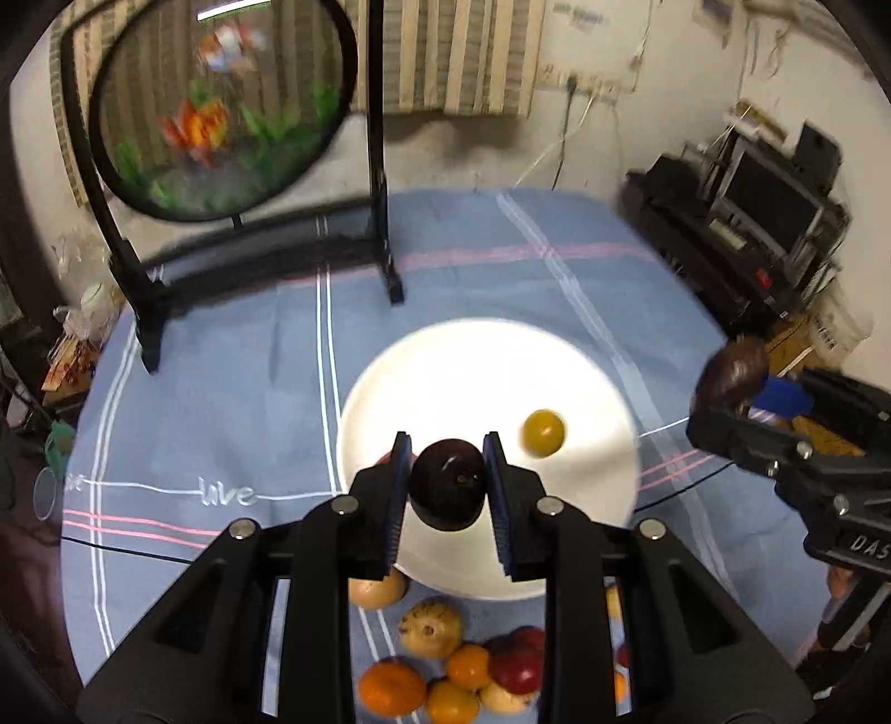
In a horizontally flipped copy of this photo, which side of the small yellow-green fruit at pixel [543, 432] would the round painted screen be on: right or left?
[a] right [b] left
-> [a] right
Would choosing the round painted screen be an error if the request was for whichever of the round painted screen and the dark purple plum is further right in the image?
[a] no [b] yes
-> [b] yes
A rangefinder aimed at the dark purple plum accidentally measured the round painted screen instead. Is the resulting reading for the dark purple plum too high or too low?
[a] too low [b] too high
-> [b] too high
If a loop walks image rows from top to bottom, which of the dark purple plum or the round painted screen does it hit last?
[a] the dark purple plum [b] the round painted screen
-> [a] the dark purple plum
